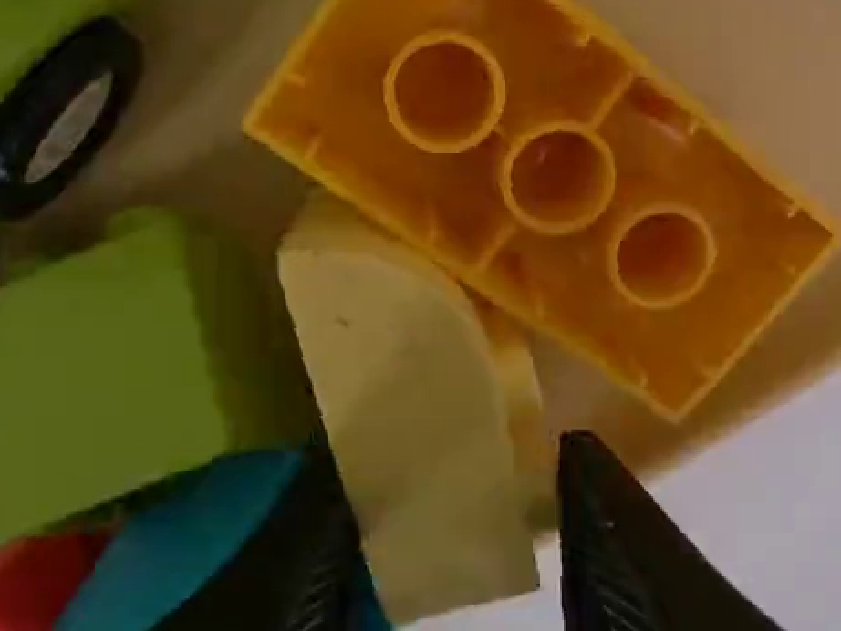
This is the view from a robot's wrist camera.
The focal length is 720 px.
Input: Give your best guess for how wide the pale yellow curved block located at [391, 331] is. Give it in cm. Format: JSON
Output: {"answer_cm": 2.0}
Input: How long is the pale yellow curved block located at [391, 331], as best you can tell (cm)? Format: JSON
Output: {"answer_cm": 5.0}
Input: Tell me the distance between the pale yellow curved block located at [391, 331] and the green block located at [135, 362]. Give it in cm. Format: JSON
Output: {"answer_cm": 3.1}
